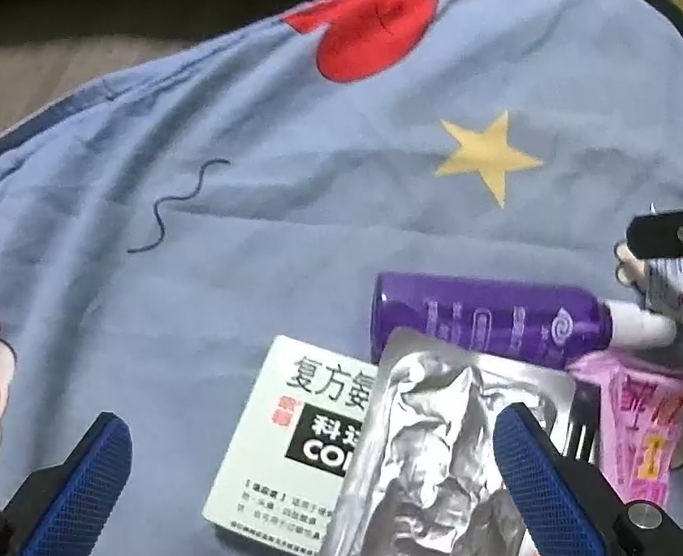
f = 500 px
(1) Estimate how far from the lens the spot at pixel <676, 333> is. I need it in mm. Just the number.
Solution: 187
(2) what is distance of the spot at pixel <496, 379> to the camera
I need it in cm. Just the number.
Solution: 15.7
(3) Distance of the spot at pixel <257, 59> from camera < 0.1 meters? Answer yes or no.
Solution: No
